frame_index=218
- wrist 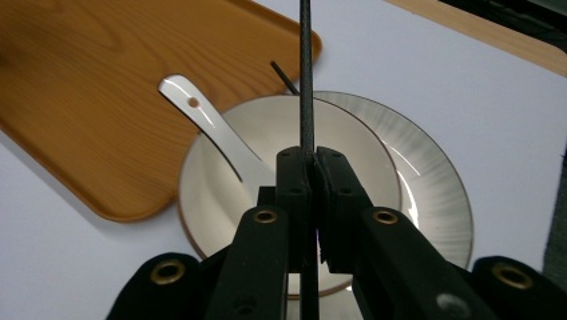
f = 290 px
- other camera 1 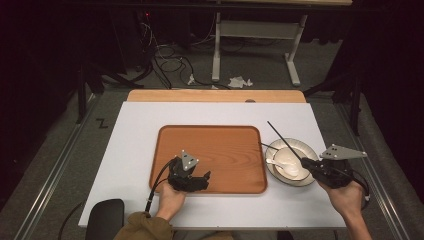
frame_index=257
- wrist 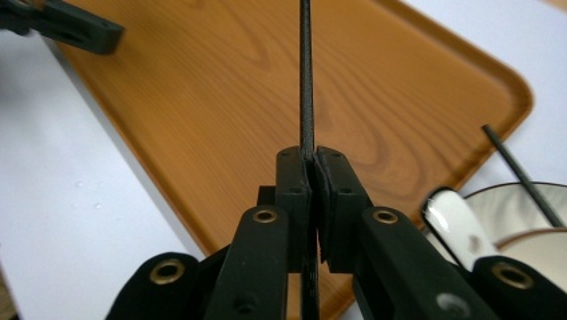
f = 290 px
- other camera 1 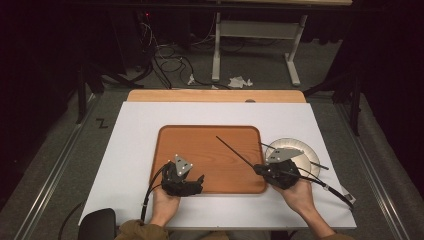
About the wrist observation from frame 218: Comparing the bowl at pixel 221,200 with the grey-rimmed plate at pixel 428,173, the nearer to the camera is the bowl.
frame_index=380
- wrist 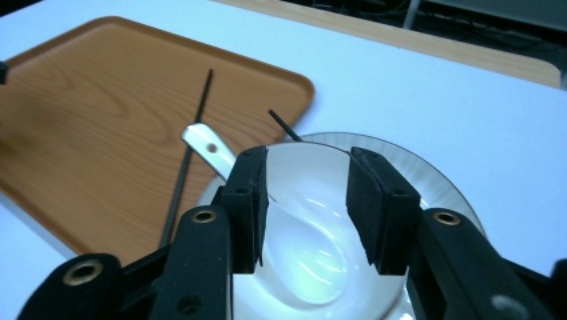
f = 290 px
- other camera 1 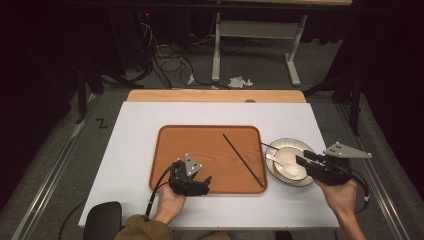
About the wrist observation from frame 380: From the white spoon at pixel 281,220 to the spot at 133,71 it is 30.5 cm.
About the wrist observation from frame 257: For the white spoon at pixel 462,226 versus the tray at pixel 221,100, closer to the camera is the white spoon.
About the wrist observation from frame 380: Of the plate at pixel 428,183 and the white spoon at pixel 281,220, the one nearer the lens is the white spoon.
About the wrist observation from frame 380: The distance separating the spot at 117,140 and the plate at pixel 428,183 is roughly 28.9 cm.
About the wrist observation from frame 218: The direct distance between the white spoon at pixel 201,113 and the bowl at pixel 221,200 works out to 4.8 cm.
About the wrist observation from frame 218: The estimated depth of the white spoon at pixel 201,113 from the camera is 15.7 cm.
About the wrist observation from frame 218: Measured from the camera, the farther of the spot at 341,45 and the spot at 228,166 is the spot at 341,45.
